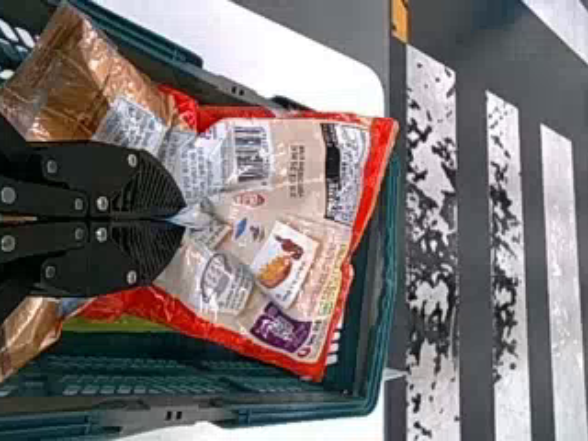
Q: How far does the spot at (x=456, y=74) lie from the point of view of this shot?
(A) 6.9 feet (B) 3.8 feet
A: A
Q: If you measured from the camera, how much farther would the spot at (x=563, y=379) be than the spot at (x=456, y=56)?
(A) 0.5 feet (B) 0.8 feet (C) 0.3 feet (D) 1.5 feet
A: D
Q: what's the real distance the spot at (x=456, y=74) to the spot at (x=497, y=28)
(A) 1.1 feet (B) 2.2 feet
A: B
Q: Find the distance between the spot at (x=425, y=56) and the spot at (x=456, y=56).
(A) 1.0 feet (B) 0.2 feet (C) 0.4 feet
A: A
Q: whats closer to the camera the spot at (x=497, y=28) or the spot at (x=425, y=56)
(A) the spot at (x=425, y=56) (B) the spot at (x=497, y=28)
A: A
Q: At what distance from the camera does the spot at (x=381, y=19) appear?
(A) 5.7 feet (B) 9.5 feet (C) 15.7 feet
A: A
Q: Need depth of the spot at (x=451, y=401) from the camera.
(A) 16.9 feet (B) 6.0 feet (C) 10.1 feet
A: B
